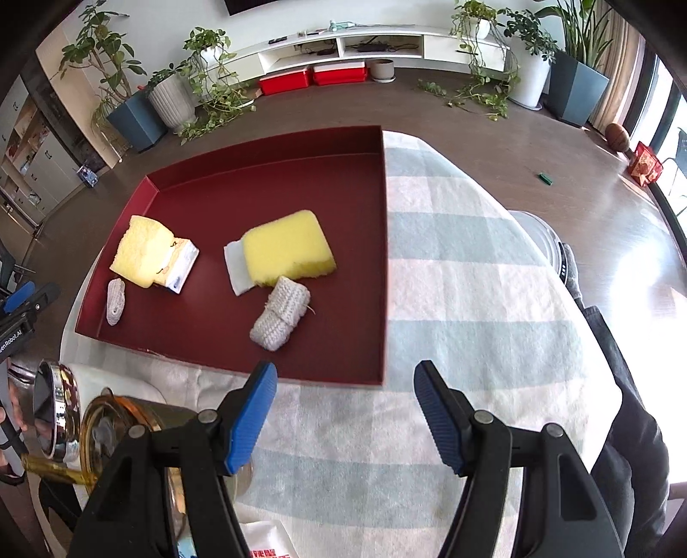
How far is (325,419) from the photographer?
169 mm

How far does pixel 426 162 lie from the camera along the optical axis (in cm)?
25.8

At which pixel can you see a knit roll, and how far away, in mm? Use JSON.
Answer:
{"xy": [281, 312], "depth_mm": 181}

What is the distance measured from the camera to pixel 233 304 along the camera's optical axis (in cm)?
21.4

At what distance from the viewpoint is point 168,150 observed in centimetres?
133.7

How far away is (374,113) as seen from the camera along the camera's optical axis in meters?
1.09

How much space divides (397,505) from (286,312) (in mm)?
159

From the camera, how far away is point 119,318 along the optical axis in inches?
8.86

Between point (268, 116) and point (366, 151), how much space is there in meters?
1.41

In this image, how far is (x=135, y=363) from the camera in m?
0.21

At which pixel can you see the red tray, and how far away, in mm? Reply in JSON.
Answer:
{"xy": [265, 176], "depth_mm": 278}

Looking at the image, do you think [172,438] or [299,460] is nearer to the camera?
[172,438]

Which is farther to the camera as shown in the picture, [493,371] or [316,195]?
[316,195]

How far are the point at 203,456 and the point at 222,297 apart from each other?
0.600 feet

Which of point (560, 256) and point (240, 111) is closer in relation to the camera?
point (560, 256)

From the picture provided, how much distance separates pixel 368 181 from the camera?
9.85 inches

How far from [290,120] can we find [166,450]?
59.54 inches

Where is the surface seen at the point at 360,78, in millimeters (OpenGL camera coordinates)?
(101, 1422, -1264)

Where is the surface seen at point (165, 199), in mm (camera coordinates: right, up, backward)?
(-264, 145, -303)
